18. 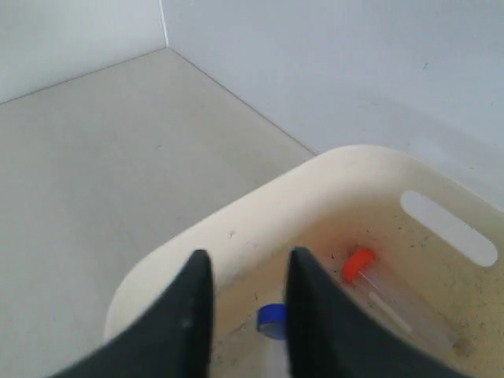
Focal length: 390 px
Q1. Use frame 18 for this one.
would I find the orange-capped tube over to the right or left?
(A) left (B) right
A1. B

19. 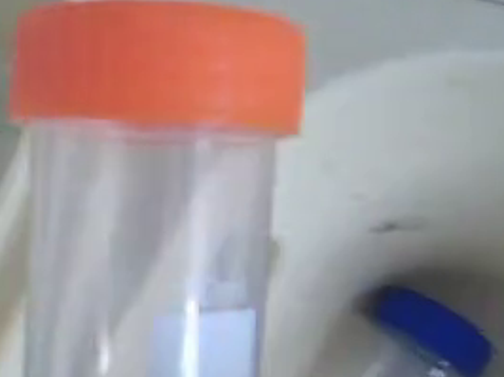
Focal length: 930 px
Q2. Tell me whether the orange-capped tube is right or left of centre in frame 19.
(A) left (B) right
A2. A

